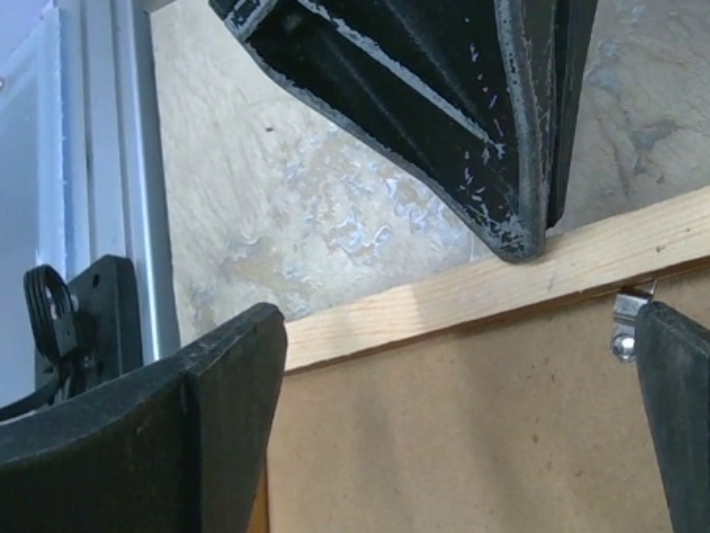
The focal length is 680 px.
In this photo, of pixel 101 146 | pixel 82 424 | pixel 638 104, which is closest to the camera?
pixel 82 424

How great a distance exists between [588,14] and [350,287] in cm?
12.5

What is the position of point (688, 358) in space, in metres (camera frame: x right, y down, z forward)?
(0.056, 0.016, 0.108)

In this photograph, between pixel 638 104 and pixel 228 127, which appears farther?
pixel 228 127

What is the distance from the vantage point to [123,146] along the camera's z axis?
349mm

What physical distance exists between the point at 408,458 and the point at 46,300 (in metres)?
0.180

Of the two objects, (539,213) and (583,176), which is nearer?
(539,213)

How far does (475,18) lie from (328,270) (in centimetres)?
13.1

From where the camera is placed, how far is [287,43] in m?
0.139

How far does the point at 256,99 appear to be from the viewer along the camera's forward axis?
28.3 cm

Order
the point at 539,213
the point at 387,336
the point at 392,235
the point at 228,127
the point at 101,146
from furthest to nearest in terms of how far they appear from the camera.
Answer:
the point at 101,146, the point at 228,127, the point at 392,235, the point at 387,336, the point at 539,213

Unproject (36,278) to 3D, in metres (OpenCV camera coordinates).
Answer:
(-0.124, 0.004, 0.294)

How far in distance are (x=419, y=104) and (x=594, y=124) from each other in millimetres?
61

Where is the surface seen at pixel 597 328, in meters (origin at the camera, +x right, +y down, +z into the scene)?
(0.057, 0.015, 0.154)

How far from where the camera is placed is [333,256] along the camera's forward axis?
235 mm

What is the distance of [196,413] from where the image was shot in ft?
0.346

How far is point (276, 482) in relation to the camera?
219 mm

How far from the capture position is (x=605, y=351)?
0.498 feet

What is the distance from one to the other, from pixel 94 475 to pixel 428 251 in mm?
139

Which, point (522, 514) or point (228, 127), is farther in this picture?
point (228, 127)

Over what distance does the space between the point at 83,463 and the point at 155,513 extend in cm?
2.0

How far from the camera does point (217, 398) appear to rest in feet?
0.374

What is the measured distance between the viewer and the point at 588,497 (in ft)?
0.489
